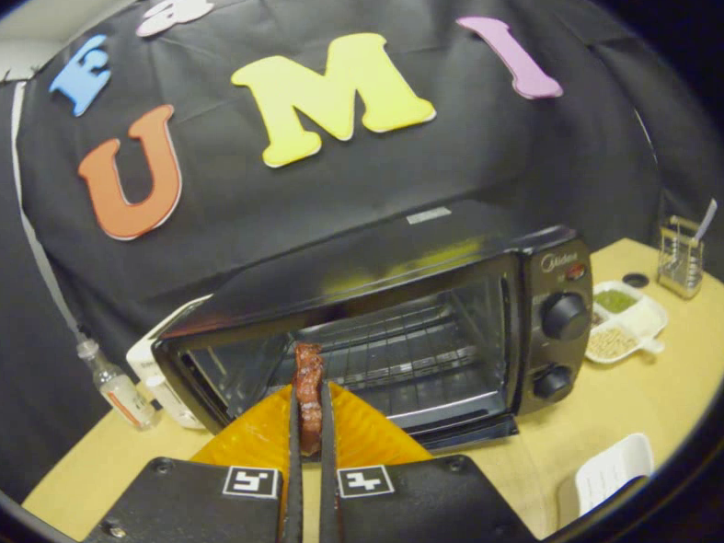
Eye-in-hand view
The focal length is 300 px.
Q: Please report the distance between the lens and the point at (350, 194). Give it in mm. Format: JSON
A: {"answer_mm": 508}
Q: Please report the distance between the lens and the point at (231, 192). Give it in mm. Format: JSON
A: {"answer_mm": 494}
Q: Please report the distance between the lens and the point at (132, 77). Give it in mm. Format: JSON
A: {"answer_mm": 388}
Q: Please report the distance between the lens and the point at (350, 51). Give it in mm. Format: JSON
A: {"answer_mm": 438}
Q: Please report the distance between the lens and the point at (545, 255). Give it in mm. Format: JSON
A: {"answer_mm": 153}
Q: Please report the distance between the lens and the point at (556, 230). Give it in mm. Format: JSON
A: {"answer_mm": 167}
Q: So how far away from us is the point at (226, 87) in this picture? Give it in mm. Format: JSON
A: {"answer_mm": 443}
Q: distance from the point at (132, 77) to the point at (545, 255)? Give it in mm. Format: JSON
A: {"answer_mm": 873}
